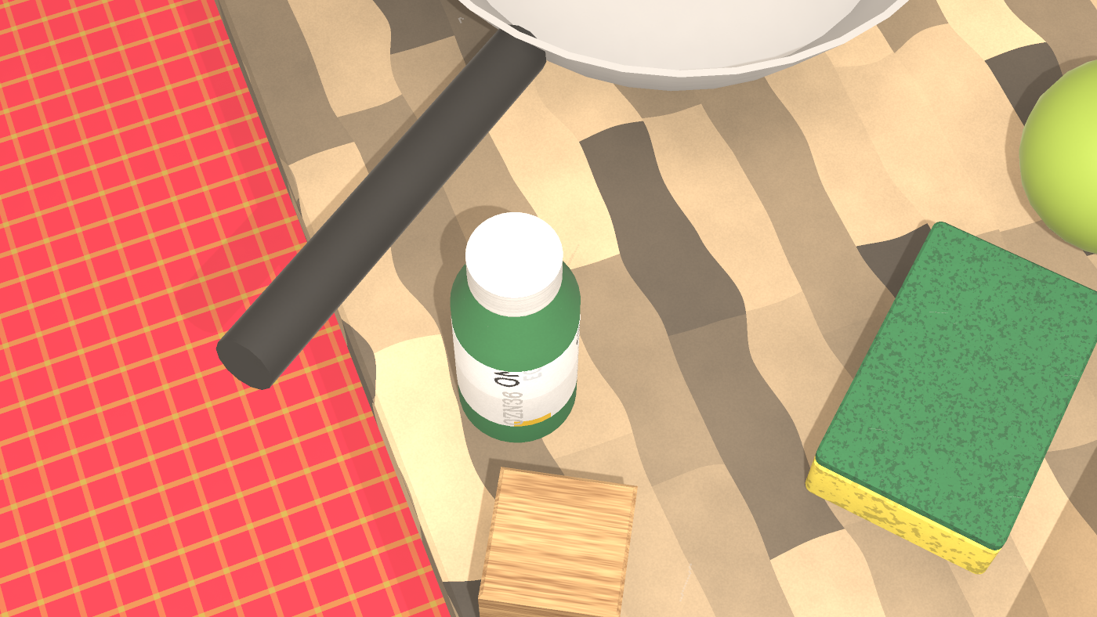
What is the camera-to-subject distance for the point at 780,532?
616 millimetres

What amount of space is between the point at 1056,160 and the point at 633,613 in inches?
8.48

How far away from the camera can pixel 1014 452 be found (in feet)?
1.95

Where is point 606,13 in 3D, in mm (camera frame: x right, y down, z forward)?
(23, -117, 709)

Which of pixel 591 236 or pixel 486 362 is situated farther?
pixel 591 236

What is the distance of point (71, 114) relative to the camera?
1.59 m

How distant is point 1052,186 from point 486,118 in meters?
0.20

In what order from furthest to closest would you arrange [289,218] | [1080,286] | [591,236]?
[289,218], [591,236], [1080,286]

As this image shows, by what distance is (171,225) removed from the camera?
60.51 inches

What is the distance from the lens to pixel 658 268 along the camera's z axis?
66.2 centimetres

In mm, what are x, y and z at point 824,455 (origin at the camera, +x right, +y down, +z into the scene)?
(92, 49, 595)

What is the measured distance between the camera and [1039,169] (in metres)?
0.63

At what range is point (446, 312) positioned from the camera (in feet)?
2.15

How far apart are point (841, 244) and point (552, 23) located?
5.71 inches

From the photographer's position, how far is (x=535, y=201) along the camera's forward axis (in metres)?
0.68

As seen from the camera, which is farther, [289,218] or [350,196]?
[289,218]

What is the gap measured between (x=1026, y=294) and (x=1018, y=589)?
101 millimetres
